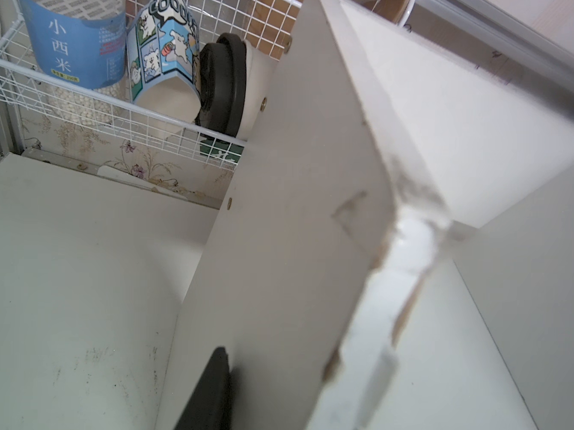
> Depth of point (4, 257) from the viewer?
31.4 cm.
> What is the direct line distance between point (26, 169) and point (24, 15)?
31.4 cm.
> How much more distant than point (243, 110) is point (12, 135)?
18.4 cm.
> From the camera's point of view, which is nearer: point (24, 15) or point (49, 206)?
Point (24, 15).
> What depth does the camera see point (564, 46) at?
39.4 cm.
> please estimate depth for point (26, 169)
38.1 cm.
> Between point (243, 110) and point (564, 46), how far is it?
45.7 cm.
